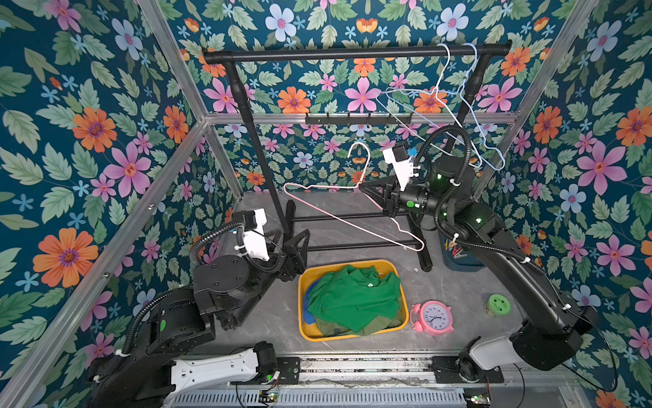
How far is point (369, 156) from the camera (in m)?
0.529
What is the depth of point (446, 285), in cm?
93.0
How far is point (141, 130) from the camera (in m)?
0.691
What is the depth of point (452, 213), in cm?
46.5
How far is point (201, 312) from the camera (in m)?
0.341
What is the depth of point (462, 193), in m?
0.448
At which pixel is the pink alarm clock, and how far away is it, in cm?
(427, 318), 83.2 cm
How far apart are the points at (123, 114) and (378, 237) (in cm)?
72.3
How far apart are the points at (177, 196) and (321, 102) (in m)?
0.598
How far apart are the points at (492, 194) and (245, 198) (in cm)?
116.9
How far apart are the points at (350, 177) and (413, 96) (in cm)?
45.0
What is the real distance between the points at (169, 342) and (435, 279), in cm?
84.5
